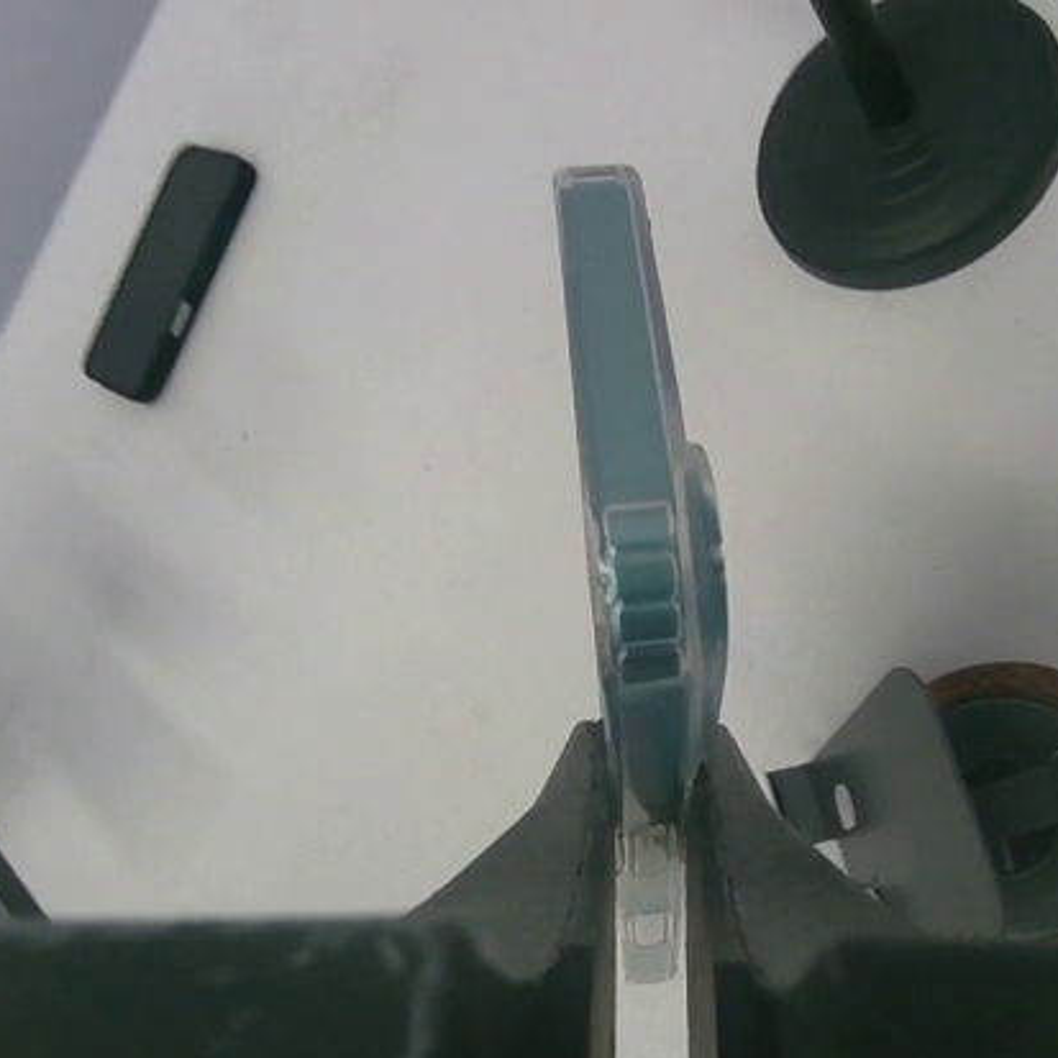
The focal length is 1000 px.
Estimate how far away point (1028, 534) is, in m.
0.315
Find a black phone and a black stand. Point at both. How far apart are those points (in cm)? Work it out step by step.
Black phone: at (185, 236), depth ~ 56.1 cm
Black stand: at (918, 129), depth ~ 34.2 cm
Difference across the image ~ 36.3 cm
Depth difference = 56.1 - 34.2 = 21.9 cm
Distance = sqrt(difference across the image**2 + depth difference**2) = sqrt(36.3**2 + 21.9**2) = 42.4 cm
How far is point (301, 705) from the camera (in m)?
0.457
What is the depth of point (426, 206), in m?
0.484
